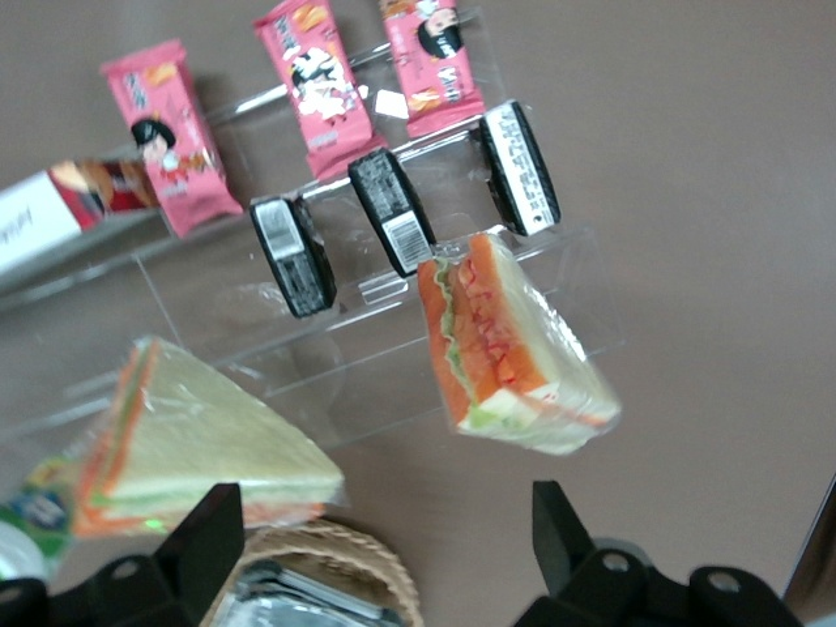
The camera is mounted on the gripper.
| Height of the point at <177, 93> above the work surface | 6.7 cm. |
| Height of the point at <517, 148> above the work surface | 14.4 cm. |
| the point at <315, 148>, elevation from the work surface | 6.4 cm. |
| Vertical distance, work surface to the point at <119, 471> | 25.6 cm. |
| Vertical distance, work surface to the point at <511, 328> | 23.6 cm. |
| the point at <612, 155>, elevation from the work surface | 0.0 cm. |
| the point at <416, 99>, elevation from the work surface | 6.5 cm. |
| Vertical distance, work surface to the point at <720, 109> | 0.0 cm. |
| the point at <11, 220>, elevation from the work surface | 11.4 cm. |
